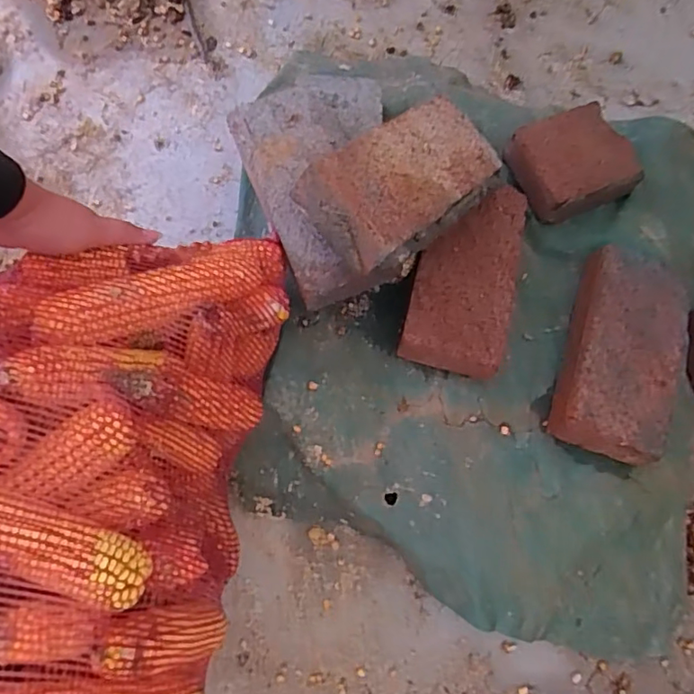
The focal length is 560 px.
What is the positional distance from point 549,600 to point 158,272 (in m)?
0.538

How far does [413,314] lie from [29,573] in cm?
41.2

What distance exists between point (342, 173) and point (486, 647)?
1.873 feet

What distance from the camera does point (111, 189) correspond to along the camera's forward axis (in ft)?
2.597

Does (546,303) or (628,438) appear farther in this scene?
(546,303)

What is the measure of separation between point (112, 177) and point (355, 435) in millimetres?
508

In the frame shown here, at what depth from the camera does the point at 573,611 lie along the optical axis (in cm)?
63.3

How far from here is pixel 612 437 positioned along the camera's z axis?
585 mm

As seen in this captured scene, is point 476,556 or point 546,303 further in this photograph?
point 546,303

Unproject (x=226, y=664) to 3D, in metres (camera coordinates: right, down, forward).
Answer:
(-0.140, 0.372, 0.654)

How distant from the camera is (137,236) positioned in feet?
1.768

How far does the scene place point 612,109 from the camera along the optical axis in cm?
86.3

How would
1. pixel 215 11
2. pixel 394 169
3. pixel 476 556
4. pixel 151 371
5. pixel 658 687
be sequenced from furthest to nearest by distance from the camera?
1. pixel 215 11
2. pixel 658 687
3. pixel 476 556
4. pixel 394 169
5. pixel 151 371

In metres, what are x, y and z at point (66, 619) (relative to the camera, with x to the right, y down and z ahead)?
(-0.202, 0.196, 0.402)

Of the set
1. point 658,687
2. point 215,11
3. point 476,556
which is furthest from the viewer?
point 215,11

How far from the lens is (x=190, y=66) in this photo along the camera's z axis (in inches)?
33.07

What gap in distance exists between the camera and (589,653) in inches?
26.31

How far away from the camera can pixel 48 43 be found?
0.839 metres

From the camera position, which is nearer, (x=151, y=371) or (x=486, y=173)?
(x=151, y=371)

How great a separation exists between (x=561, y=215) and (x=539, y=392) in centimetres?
21.7

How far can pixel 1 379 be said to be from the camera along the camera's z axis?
16.82 inches

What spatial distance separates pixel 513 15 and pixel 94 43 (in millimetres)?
655

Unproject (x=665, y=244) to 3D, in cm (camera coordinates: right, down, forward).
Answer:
(39.4, -12.7, 69.1)
